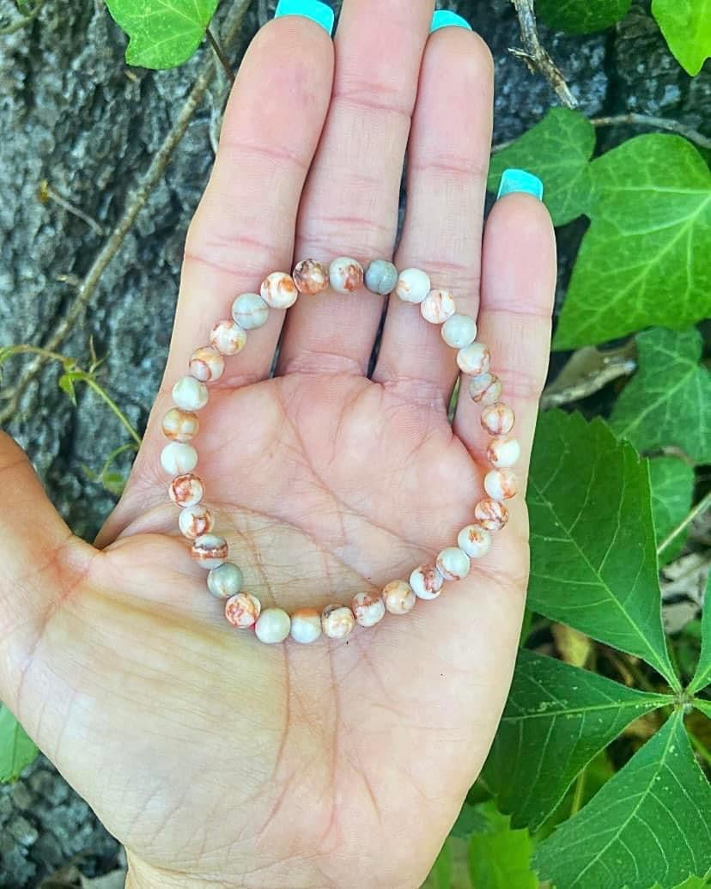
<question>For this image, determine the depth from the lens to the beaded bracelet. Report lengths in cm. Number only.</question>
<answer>26.5</answer>
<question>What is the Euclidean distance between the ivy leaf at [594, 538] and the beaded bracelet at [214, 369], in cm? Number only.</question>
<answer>8.6</answer>
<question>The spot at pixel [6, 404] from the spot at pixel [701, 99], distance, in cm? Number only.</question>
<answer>16.3</answer>
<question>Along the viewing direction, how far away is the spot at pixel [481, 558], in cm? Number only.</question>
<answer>27.5</answer>
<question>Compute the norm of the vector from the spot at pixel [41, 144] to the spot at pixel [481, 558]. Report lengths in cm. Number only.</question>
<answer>12.4</answer>
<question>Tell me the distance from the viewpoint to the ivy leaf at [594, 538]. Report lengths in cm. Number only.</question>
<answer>29.1</answer>
